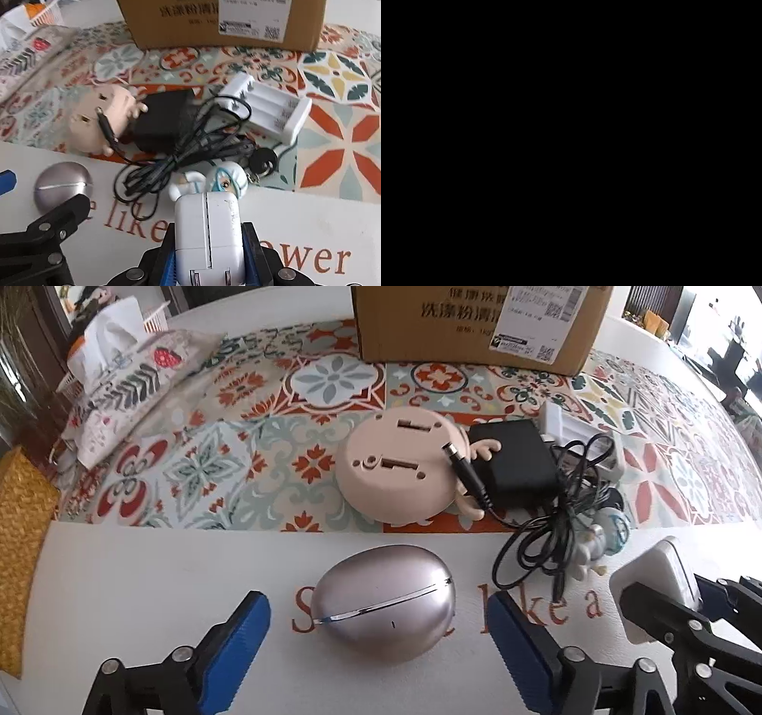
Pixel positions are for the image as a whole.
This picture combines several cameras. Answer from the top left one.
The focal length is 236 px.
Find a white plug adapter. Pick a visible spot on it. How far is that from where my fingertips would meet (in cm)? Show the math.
Where the fingertips would meet: pixel (211, 234), depth ≈ 12.9 cm
White plug adapter: pixel (208, 242), depth ≈ 9.2 cm
Ahead = object depth − fingertip depth = 9.2 − 12.9 = -3.7 cm
Right of the fingertips ≈ -0.1 cm
Down from the fingertips ≈ -0.7 cm
Straight-line distance = √(ahead² + right² + down²) = √((-3.7)² + (-0.1)² + (-0.7)²) = 3.8 cm
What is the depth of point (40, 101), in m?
0.273
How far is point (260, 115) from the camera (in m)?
0.191
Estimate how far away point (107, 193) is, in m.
0.183
